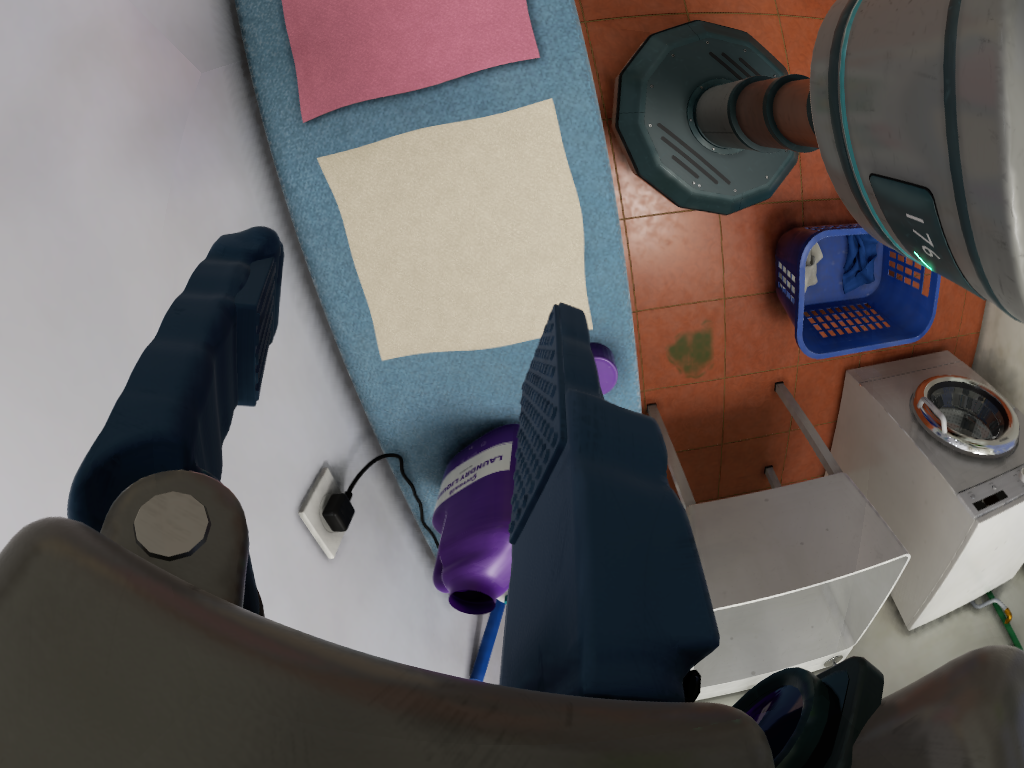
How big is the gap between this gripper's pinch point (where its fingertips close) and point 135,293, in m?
0.357

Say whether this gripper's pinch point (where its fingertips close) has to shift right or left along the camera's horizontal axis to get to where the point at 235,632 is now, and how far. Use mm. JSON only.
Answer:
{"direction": "left", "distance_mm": 29}

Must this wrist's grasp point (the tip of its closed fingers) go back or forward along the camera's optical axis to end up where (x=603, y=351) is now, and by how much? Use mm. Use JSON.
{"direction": "forward", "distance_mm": 413}

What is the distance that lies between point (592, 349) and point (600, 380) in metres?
0.039

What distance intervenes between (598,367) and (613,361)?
2.2 cm

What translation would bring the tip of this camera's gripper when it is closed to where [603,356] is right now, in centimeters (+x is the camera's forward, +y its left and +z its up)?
(40.0, -10.2, 2.1)

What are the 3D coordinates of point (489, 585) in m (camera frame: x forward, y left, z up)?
(0.464, 0.024, -0.218)

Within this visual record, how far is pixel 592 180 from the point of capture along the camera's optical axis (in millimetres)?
474

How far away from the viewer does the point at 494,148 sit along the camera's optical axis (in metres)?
0.463

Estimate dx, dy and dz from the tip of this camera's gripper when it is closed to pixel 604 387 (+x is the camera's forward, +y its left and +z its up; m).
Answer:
(0.418, -0.107, -0.017)

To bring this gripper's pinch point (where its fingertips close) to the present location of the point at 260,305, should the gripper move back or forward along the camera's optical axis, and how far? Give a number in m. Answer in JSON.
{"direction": "back", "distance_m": 0.054}

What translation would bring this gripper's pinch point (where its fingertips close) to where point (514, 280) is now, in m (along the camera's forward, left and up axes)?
(0.397, 0.004, 0.112)

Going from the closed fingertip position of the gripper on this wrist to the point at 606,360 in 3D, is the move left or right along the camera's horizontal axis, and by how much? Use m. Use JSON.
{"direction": "right", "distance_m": 0.106}

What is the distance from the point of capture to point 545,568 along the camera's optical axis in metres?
0.067

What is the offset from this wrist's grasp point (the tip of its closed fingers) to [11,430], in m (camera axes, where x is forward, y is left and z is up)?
(0.021, 0.325, -0.042)

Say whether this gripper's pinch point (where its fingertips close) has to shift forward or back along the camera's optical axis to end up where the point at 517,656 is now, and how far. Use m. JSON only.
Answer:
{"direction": "back", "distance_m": 0.080}

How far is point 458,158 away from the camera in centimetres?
47.1

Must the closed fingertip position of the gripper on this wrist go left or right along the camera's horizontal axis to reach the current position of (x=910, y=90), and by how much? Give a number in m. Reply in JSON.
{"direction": "right", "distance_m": 0.287}

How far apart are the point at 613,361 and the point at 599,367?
21 millimetres

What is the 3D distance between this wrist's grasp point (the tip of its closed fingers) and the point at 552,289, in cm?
41.4
